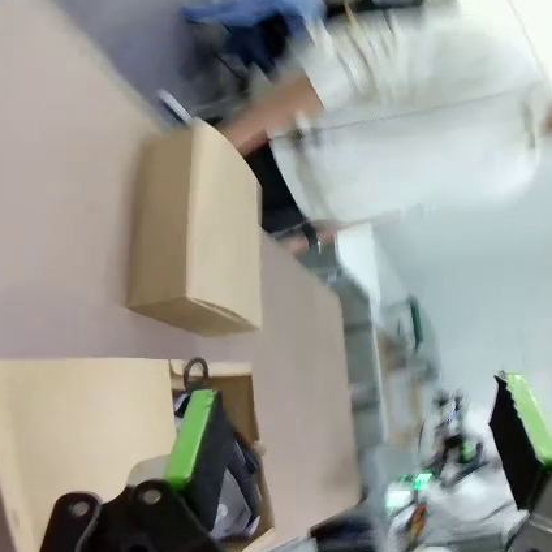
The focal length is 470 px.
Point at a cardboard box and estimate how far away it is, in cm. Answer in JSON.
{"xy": [197, 238], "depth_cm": 52.6}
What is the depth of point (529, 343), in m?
3.53
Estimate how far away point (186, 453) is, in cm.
10.5
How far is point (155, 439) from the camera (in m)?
0.40
